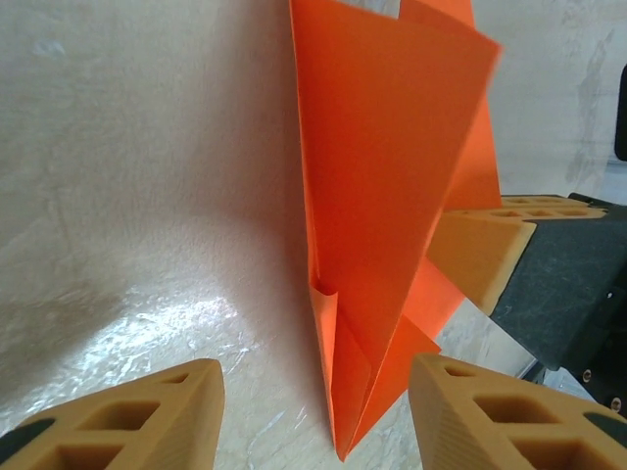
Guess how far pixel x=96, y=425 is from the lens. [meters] 0.067
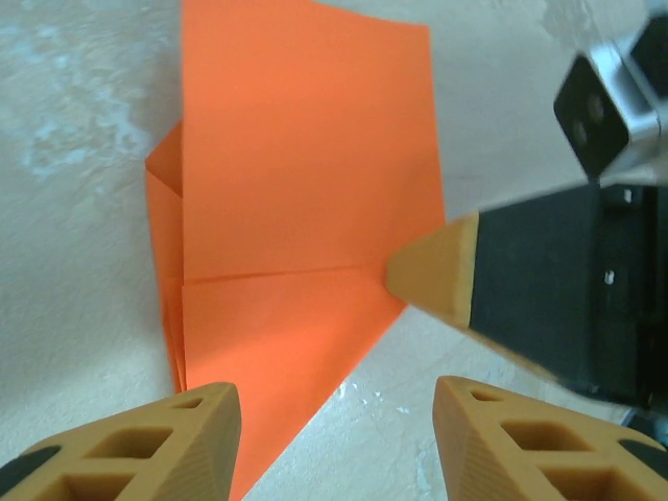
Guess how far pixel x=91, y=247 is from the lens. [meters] 0.139
